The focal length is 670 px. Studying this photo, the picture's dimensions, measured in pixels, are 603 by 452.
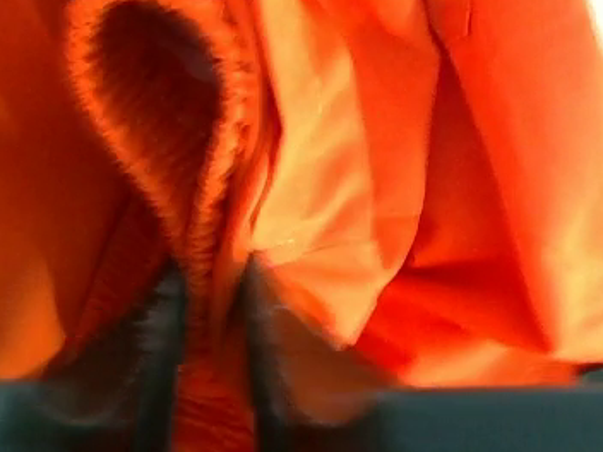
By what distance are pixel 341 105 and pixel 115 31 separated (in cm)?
4.8

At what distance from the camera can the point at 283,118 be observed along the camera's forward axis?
0.12 meters

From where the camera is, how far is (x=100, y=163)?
5.83 inches

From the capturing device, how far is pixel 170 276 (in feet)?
0.40

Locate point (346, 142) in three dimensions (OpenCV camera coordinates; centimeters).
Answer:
(0.9, -1.8, 14.2)

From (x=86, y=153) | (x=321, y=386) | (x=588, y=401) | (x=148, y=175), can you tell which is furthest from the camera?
(x=86, y=153)

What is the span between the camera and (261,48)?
0.11m

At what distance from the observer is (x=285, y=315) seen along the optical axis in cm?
10.4

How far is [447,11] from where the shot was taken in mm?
160

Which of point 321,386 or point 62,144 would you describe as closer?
point 321,386

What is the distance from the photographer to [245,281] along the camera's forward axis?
12.2 centimetres

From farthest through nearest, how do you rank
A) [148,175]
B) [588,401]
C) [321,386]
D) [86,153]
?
[86,153]
[148,175]
[321,386]
[588,401]

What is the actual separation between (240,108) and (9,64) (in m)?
0.06

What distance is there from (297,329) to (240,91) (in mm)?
41

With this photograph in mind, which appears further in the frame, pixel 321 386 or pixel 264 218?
pixel 264 218

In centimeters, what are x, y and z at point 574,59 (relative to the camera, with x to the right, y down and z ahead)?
(6.1, -3.8, 15.7)

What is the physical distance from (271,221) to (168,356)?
4.2 centimetres

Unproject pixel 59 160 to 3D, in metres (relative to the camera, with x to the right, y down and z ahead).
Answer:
(-0.054, -0.015, 0.142)

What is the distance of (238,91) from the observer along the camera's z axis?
0.11 m

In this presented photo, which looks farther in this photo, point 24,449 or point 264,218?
point 264,218

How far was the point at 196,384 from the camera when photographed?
13.0cm

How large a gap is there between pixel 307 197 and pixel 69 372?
67mm

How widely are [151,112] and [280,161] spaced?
0.088 ft
